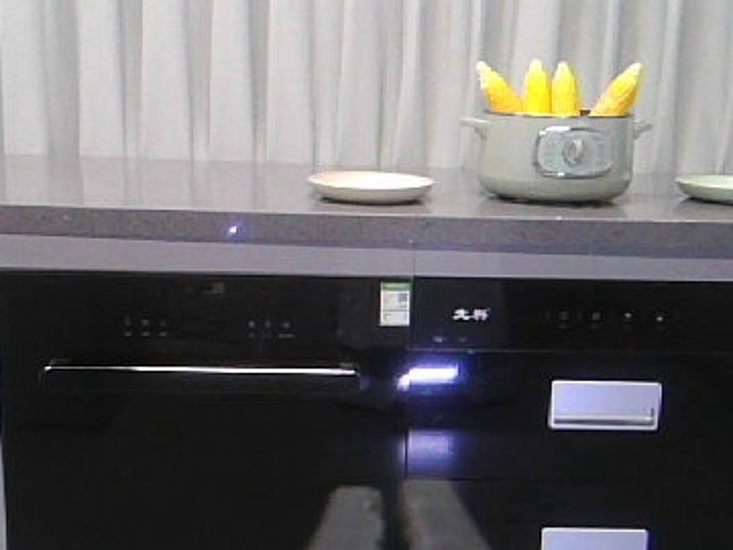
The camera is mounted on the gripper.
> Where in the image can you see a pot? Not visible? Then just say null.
x=556, y=157
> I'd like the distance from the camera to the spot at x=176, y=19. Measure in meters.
1.96 m
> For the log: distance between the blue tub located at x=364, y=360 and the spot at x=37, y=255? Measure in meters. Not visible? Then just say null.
null
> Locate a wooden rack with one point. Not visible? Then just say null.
null
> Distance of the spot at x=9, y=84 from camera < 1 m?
no
